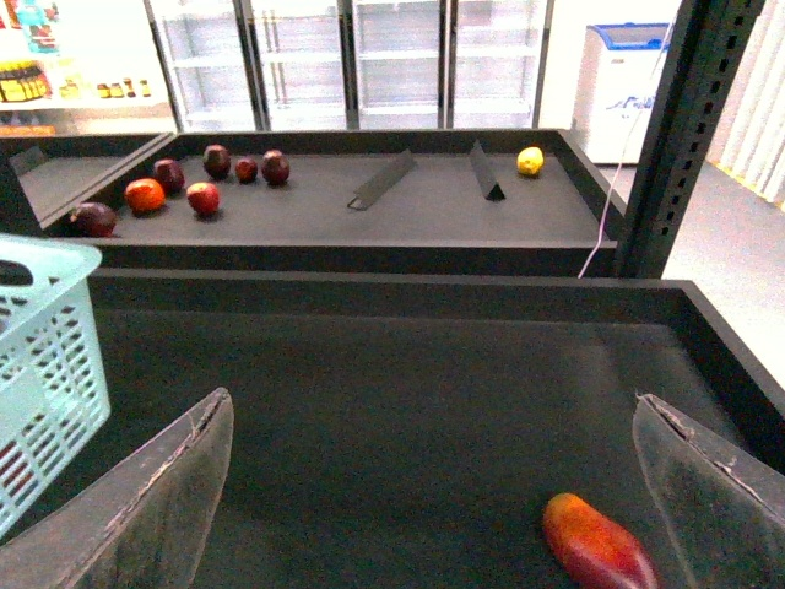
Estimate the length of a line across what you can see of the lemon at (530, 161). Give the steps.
Physical size ≈ 8.3 cm
Edges: (530, 146), (530, 177)
Apparent size = 177 - 146 = 31 px
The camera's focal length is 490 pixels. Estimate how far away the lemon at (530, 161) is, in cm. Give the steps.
Depth = focal length × physical size / apparent size = 490 × 8.3 / 31 = 131.2 cm
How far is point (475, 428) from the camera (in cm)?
61.2
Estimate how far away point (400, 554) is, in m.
0.479
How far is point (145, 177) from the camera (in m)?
1.297
